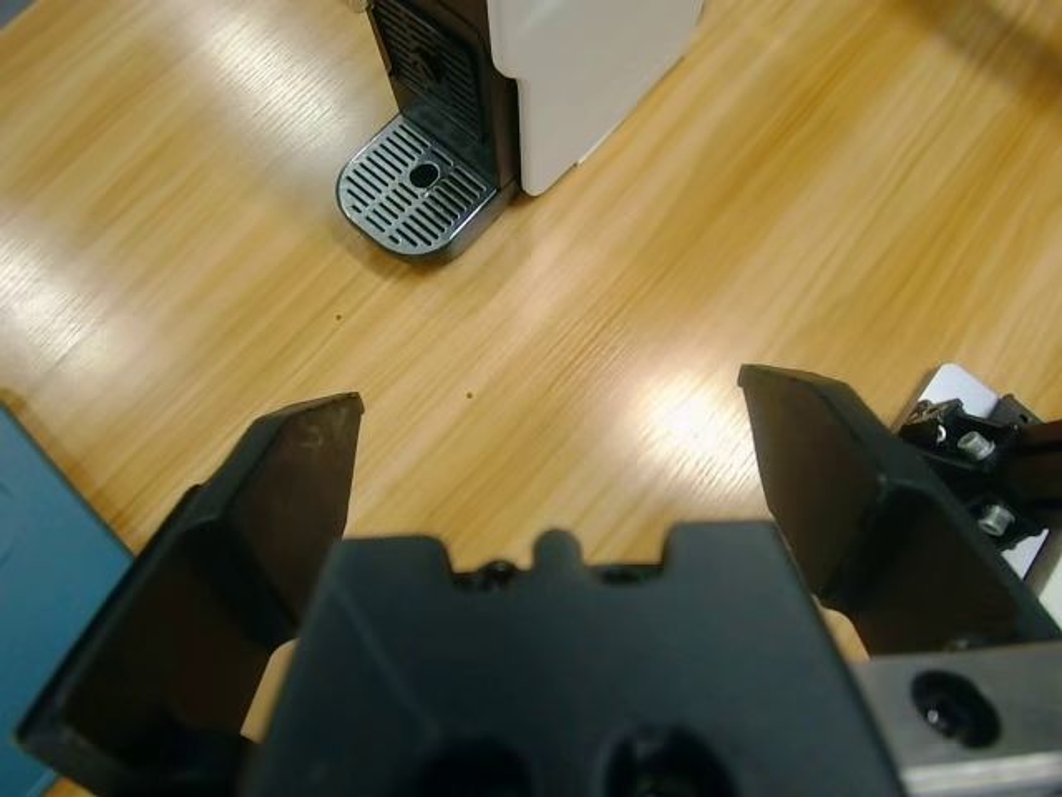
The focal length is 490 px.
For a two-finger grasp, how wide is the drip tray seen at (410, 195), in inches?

3.5 inches.

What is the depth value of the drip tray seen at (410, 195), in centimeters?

30.5 centimeters.

